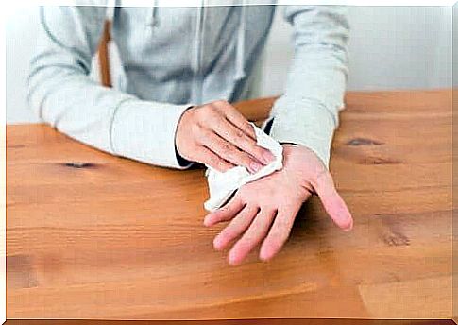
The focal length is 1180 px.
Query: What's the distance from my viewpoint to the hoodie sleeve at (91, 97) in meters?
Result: 1.81 metres
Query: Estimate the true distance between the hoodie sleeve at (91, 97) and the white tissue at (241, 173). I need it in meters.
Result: 0.32 metres
